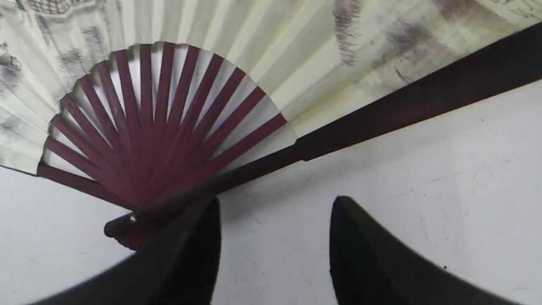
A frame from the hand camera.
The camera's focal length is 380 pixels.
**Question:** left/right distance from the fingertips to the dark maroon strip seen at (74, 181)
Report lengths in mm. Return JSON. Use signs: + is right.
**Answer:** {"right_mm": -148}

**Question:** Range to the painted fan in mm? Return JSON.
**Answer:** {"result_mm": 250}

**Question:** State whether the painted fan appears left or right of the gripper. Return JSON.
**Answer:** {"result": "left"}

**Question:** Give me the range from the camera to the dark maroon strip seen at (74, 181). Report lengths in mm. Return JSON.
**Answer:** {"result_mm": 287}

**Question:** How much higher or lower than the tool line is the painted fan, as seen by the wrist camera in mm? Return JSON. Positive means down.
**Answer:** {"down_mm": -16}

